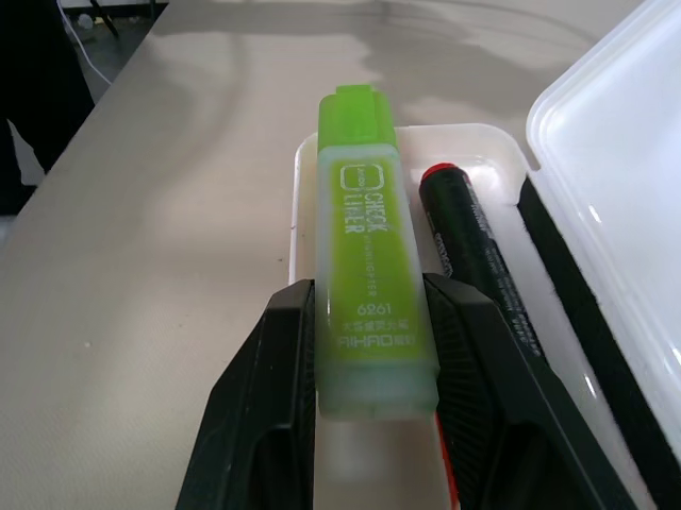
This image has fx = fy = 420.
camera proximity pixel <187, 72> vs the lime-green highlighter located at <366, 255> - The lime-green highlighter located at <366, 255>
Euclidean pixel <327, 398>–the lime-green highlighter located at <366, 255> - 3 cm
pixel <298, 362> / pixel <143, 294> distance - 10 cm
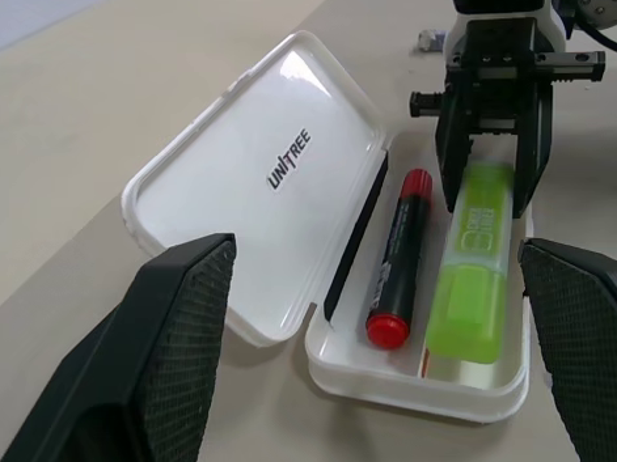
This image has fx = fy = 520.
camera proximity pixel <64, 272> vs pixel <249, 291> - Pixel <249, 291>
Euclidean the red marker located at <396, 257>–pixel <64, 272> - 19 cm
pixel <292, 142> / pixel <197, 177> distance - 7 cm
